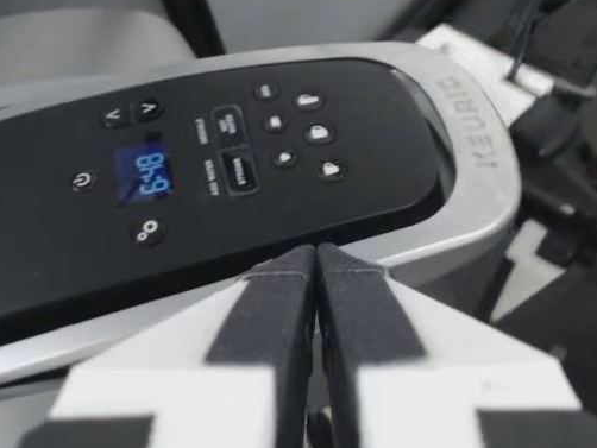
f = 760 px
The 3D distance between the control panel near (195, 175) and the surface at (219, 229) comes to 2 centimetres.
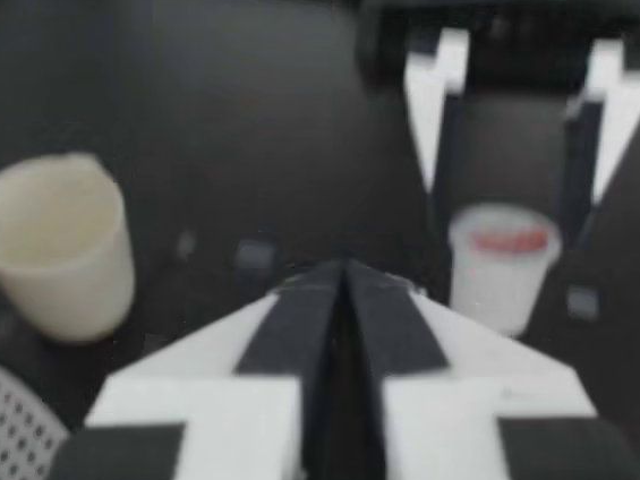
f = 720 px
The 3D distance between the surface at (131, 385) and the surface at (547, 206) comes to 45 centimetres.
